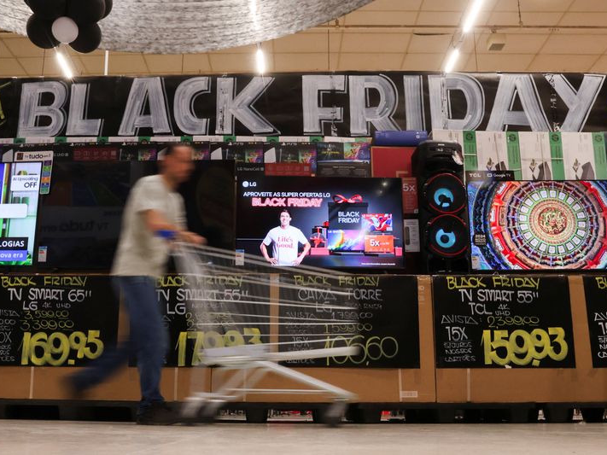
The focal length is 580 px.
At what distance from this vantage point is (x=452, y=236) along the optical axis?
156 inches

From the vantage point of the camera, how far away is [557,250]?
14.4 ft

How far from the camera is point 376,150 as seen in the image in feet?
15.6

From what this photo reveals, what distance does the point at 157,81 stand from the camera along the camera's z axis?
5.30 meters

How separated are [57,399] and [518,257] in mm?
3334

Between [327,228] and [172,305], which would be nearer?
[172,305]

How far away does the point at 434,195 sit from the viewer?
13.3 feet

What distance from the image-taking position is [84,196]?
428cm

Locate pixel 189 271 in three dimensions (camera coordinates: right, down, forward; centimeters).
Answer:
(-53, 20, 270)

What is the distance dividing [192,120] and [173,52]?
67 centimetres

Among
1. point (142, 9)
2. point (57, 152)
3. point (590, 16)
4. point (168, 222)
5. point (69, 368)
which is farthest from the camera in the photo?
point (590, 16)

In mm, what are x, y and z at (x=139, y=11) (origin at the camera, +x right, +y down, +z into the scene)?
(-1203, -1585, 4263)

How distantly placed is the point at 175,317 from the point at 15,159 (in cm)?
256

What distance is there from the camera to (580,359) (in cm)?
351

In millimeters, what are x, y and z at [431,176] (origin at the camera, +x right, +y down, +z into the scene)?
(910, -364, 4124)

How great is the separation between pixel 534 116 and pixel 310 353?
3.49 metres

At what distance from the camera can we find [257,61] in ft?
23.7

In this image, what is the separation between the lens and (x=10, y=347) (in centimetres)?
358

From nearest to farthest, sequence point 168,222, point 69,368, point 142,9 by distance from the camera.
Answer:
point 168,222, point 69,368, point 142,9

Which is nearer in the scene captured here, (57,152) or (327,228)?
(327,228)

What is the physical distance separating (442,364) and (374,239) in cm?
112

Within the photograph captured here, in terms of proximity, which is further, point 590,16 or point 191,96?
point 590,16

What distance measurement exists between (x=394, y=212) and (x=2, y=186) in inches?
117
